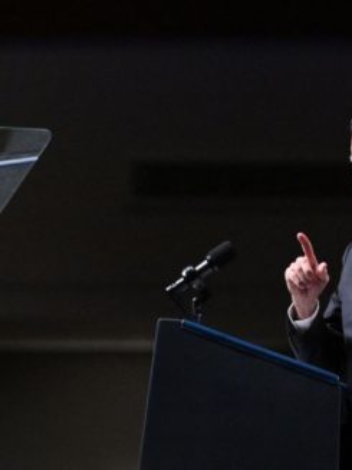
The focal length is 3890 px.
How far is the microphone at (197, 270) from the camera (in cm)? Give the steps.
Opposite edges: (166, 293), (234, 246)
True size across the view ~ 17.8 cm
Apparent size = sqrt((234 - 166)**2 + (293 - 246)**2) = 83 px
Depth = focal length * true size / apparent size = 3890 * 17.8 / 83 = 834.2 cm
